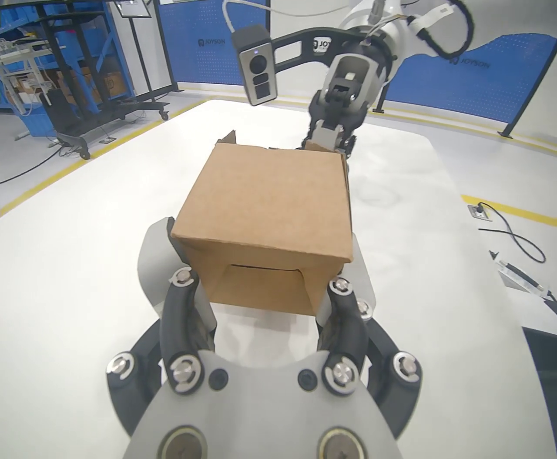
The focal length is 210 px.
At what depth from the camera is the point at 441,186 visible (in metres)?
0.34

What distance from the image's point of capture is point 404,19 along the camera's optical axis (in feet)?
0.54

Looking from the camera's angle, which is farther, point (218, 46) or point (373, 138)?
point (218, 46)

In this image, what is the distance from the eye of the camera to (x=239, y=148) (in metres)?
0.14

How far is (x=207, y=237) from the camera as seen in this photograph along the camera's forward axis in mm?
90

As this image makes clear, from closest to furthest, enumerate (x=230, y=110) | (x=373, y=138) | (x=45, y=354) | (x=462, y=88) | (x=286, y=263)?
1. (x=286, y=263)
2. (x=45, y=354)
3. (x=373, y=138)
4. (x=230, y=110)
5. (x=462, y=88)

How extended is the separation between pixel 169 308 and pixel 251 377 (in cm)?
3.7

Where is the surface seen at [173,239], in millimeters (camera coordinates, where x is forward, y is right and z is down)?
(93, -41, 3)

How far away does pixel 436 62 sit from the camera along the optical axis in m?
2.00

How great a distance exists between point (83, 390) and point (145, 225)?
6.37 inches

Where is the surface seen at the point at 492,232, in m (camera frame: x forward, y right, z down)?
(1.090, 1.281, -0.007)

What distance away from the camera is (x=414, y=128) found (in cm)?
217.2

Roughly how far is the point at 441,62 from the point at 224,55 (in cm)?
251.1

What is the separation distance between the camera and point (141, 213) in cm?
25.5

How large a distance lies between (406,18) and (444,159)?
2124mm

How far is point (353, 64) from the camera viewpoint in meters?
0.18

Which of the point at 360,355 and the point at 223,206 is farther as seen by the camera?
the point at 223,206
